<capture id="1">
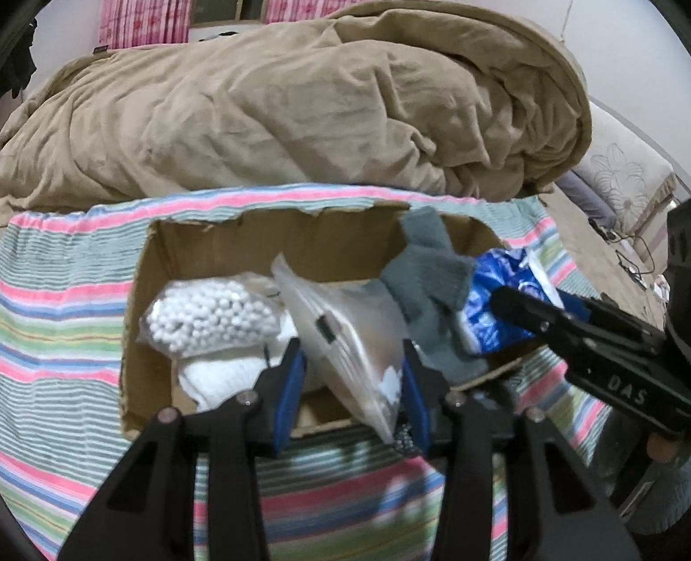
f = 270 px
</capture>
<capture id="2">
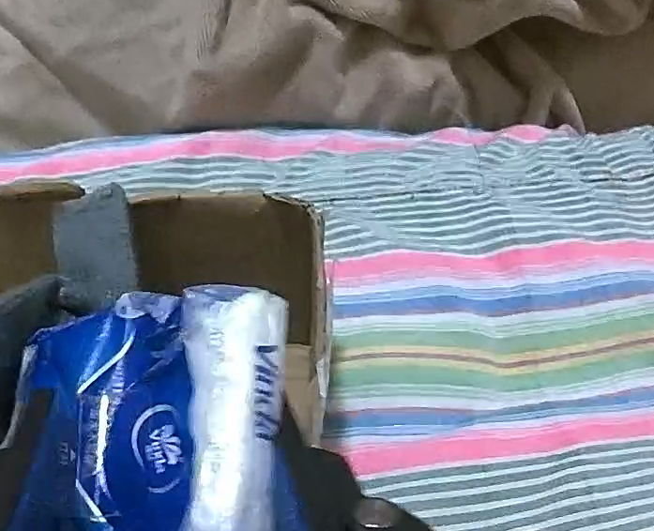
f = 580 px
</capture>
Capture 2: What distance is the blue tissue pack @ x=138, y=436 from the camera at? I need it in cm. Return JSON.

{"answer_cm": 10.3}

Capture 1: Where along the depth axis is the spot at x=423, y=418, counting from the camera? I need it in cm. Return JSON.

{"answer_cm": 7.2}

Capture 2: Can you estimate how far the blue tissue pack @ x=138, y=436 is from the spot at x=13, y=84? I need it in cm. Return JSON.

{"answer_cm": 28.4}

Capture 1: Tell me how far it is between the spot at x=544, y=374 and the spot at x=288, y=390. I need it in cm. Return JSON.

{"answer_cm": 24.0}

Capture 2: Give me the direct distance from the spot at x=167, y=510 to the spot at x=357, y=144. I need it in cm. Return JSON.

{"answer_cm": 22.4}

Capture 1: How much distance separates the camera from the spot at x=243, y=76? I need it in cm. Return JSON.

{"answer_cm": 24.2}

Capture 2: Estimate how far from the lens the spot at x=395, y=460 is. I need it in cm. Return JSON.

{"answer_cm": 18.1}

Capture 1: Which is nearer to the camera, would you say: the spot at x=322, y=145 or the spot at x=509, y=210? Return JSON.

{"answer": "spot at x=322, y=145"}

